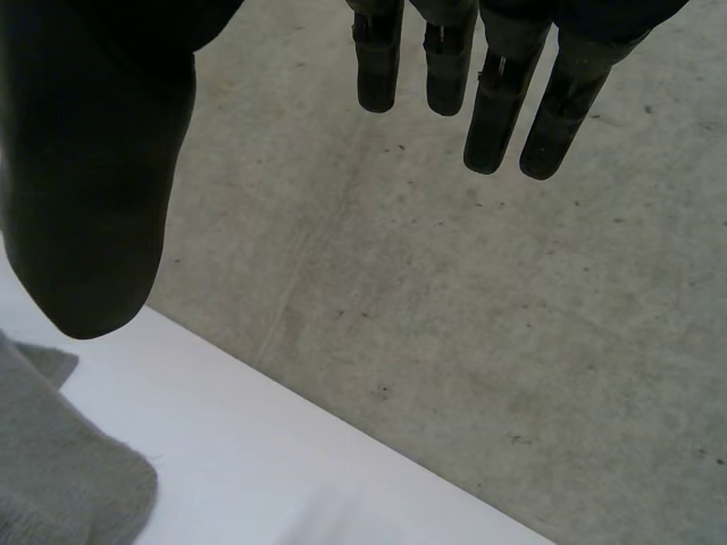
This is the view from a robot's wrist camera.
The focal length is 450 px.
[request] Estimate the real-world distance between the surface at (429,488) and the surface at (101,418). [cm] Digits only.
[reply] 42.7
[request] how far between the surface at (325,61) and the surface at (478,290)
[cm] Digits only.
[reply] 43.1
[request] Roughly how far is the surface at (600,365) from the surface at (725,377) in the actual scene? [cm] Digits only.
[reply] 14.6
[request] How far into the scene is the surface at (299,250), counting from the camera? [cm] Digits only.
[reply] 72.8
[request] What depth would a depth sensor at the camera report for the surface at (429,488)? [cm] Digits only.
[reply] 62.1
